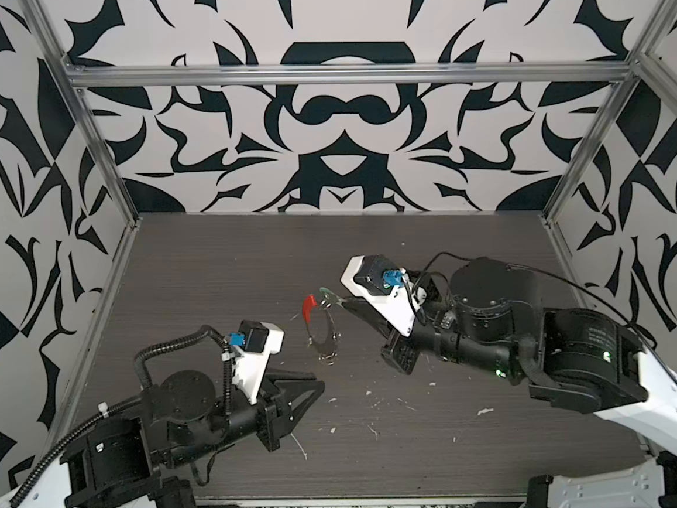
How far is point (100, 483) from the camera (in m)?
0.440
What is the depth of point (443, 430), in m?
0.858
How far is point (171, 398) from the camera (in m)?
0.439
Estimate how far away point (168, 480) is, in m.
0.689
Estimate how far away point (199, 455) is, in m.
0.498
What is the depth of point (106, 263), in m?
1.182
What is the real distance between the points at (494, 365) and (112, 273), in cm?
104.8
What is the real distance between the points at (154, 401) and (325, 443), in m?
0.495
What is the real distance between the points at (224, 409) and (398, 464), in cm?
46.4
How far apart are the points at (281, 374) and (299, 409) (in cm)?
4.9
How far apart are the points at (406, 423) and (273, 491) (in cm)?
28.0
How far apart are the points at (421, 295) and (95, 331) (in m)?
0.881
